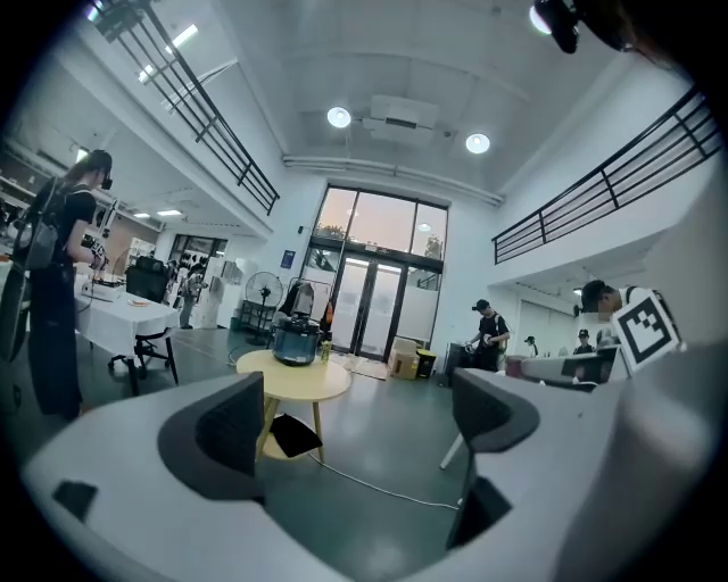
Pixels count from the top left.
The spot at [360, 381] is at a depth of 2.55 m.
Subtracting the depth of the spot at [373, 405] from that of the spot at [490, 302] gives 1.81 m.
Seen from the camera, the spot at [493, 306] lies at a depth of 3.68 m.
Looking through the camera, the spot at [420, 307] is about 4.07 m away.
